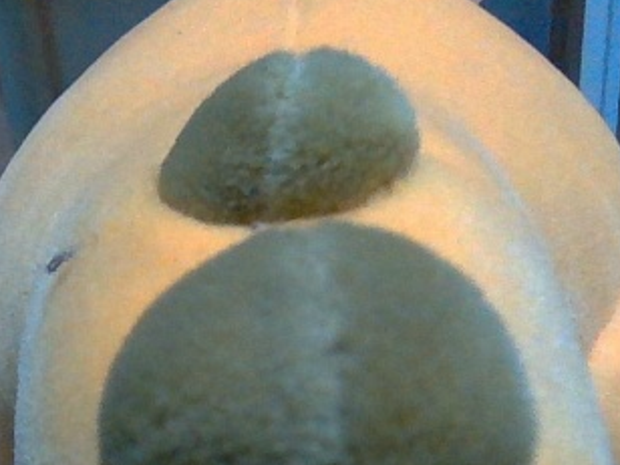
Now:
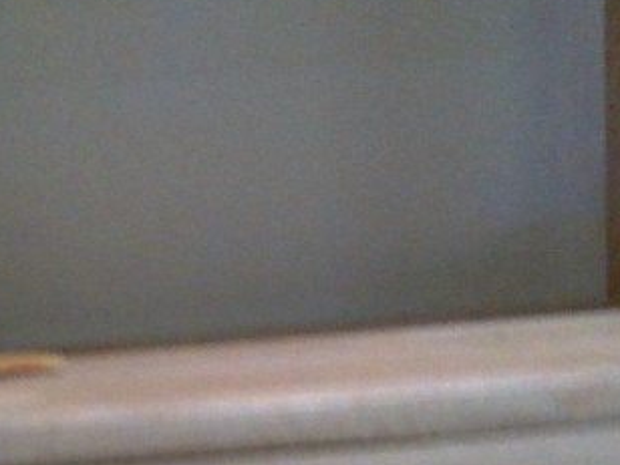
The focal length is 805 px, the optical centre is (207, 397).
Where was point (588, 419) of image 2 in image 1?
out of view
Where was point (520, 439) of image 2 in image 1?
out of view
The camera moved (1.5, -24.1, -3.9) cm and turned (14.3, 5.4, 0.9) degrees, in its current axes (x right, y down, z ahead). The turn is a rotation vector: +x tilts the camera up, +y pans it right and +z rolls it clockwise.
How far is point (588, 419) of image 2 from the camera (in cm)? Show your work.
Same point in image 1: out of view, so can't triangulate
Estimated depth ≈ 28.5 cm
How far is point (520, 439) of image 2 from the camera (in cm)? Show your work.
Same point in image 1: out of view, so can't triangulate
Estimated depth ≈ 28.5 cm
